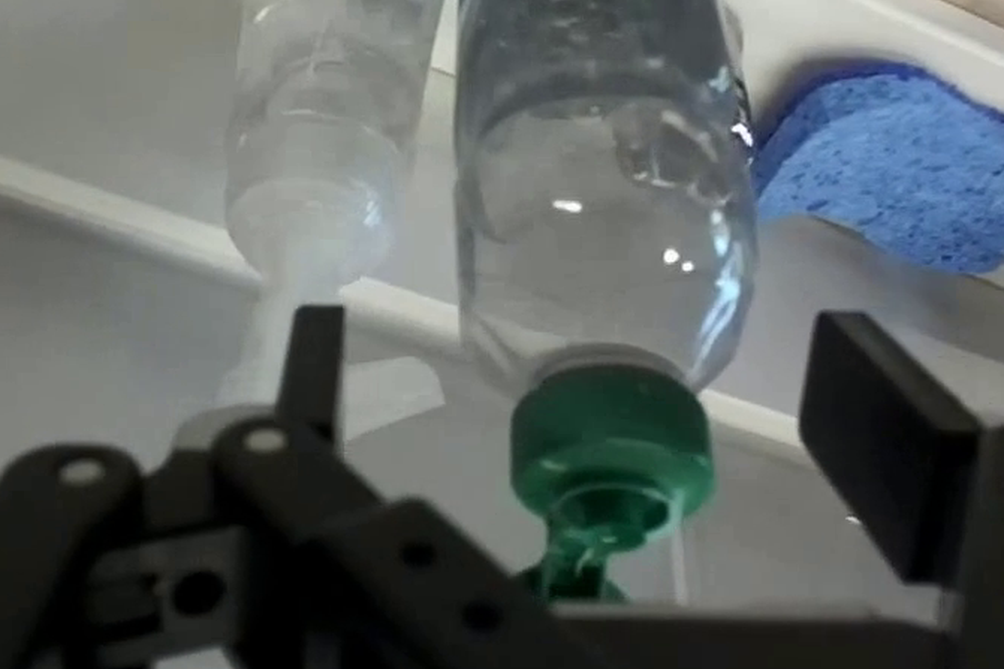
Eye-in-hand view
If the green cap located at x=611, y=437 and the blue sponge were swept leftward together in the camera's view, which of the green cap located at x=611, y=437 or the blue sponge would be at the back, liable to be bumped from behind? the blue sponge
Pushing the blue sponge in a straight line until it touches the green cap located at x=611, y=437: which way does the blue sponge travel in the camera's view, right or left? left
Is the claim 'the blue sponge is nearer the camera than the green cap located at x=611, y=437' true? no
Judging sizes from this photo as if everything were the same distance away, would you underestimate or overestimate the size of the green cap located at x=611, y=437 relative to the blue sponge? overestimate
